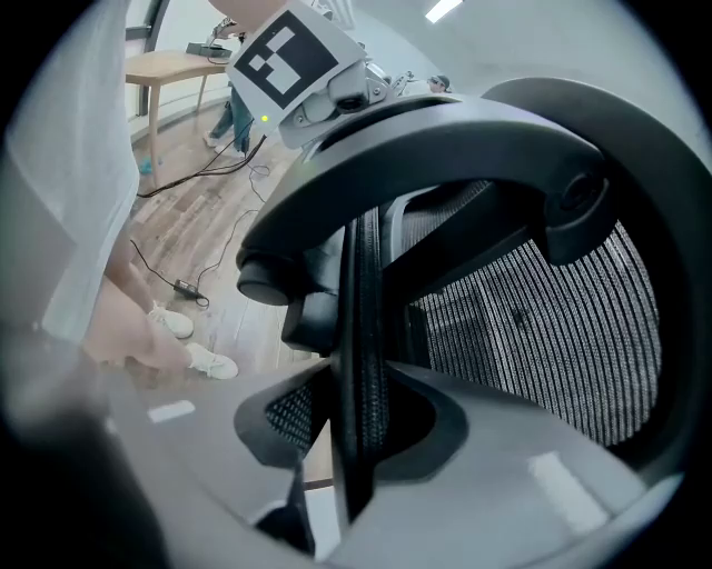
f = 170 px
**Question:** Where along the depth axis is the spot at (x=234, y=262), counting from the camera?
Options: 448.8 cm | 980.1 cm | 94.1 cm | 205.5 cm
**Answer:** 94.1 cm

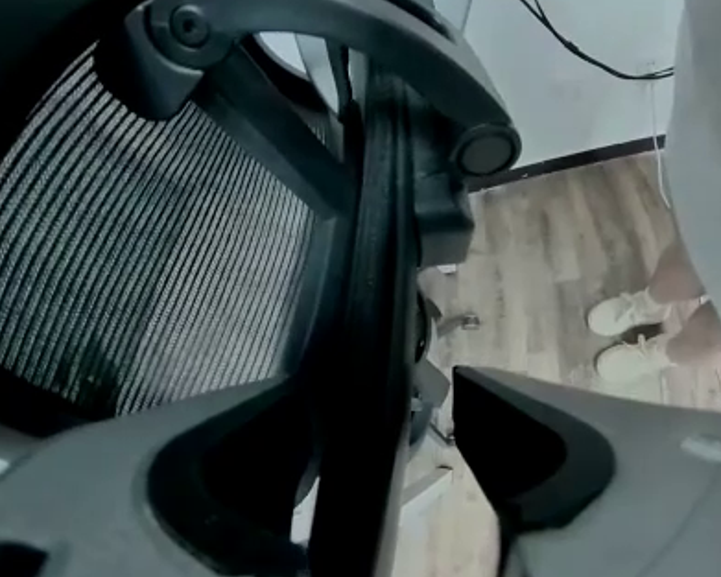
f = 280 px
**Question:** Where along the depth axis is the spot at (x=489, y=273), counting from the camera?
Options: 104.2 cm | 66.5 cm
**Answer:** 104.2 cm

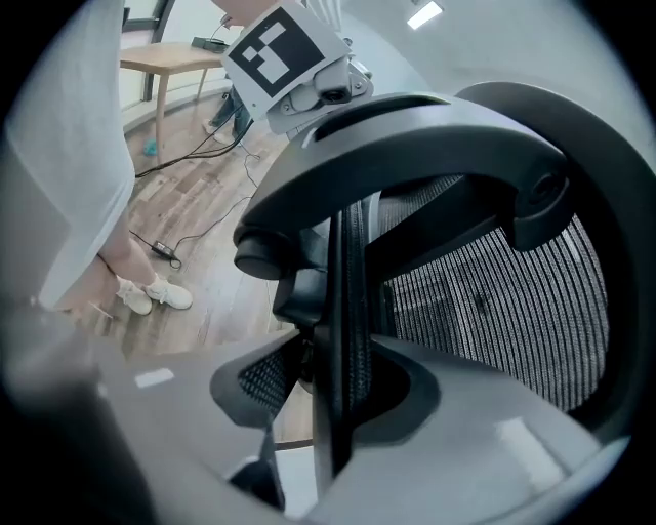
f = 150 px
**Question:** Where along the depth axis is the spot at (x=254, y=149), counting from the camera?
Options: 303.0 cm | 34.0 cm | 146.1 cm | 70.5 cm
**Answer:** 146.1 cm

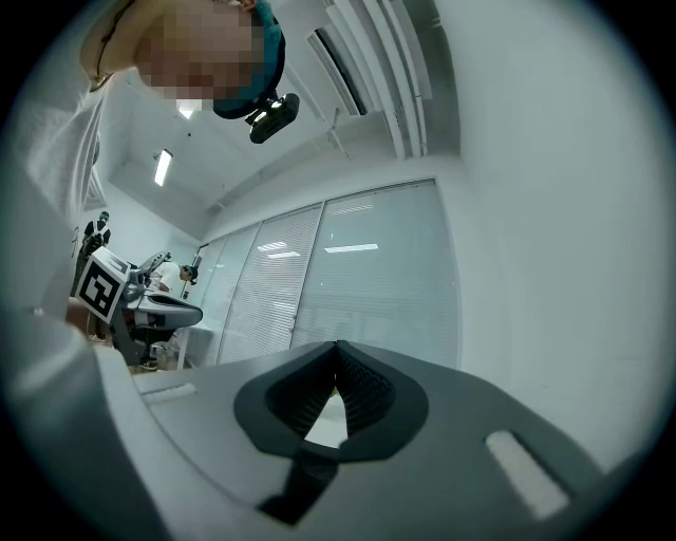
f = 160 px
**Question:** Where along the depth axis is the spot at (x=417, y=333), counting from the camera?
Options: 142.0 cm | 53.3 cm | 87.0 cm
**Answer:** 87.0 cm

